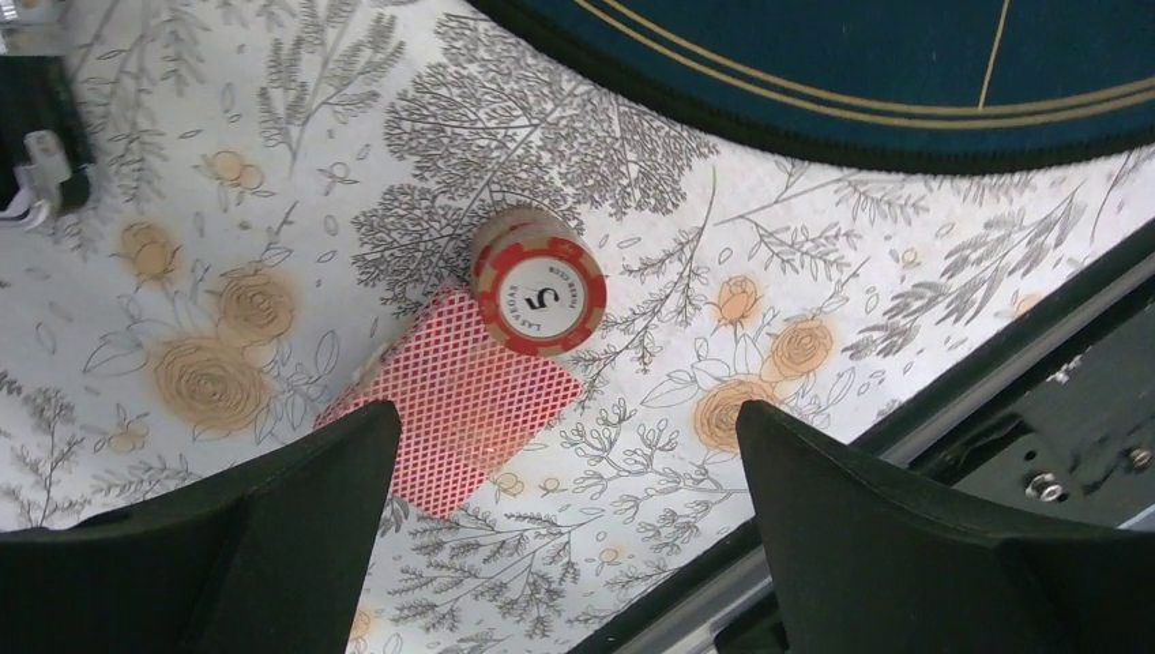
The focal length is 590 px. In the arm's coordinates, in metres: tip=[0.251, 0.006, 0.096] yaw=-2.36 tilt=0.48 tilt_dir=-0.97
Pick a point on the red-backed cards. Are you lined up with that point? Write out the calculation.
Red-backed cards: at (455, 410)
Where the gripper would land: (561, 340)
Offset right in the picture: about -0.039 m
Offset up in the picture: about -0.040 m
Picture right, in the arm's axes = (cos(yaw), sin(yaw)) = (cos(-2.36), sin(-2.36)) = (-0.710, -0.704)
Picture up, in the arm's axes = (-sin(yaw), cos(yaw)) = (0.704, -0.710)
Move = offset right * picture right + offset up * picture up = -0.039 * (-0.710, -0.704) + (-0.040) * (0.704, -0.710) = (0.000, 0.056) m
Goal = tip + move = (0.251, 0.006) + (0.000, 0.056) = (0.251, 0.062) m
Distance to move = sqrt(0.000^2 + 0.056^2) = 0.056 m
Lined up (within 0.02 m)? 0.056 >= 0.02, so no
